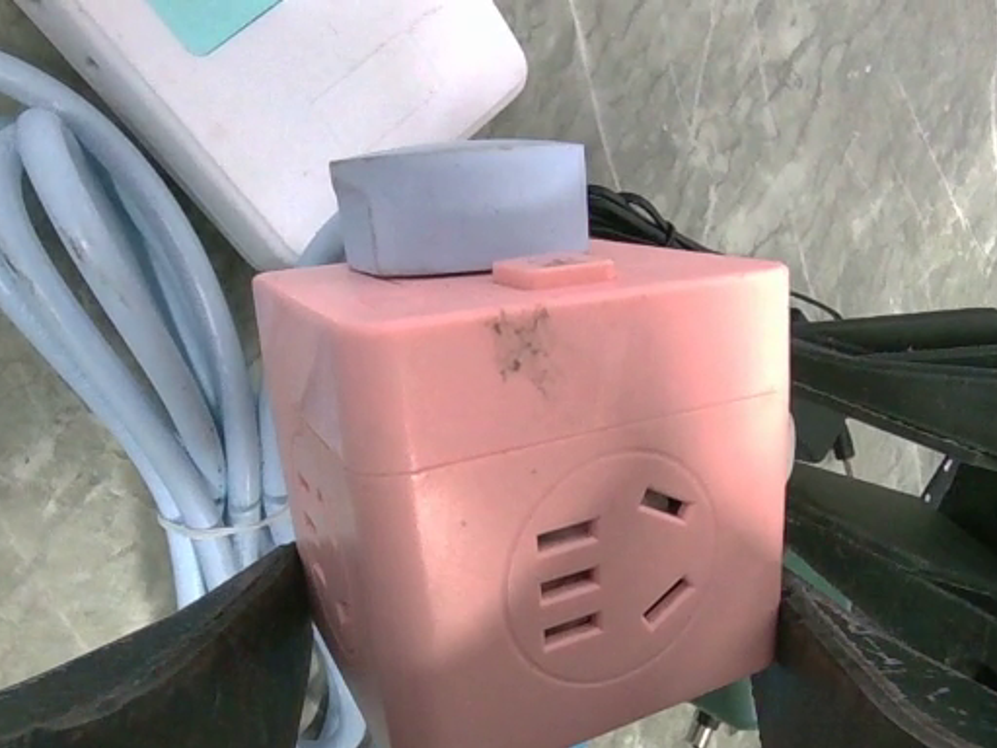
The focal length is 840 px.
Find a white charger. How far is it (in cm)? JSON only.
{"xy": [258, 88], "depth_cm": 17.1}
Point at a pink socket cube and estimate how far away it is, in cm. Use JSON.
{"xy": [532, 410], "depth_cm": 9.2}
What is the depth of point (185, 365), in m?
0.179
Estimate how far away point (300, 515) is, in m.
0.119
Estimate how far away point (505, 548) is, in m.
0.095
